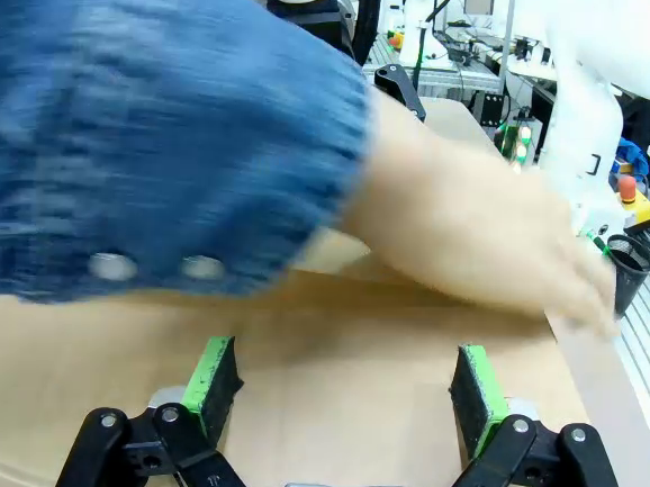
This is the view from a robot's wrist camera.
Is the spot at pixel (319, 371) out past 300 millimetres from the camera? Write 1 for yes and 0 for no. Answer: 0
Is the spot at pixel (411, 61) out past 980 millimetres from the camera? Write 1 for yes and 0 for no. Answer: 1
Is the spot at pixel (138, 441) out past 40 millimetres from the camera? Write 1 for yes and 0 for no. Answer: 1
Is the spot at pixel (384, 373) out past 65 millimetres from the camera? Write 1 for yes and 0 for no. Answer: 1
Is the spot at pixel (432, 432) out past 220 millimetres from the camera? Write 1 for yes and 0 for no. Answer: 0
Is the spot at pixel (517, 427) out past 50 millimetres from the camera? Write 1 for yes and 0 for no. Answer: 1
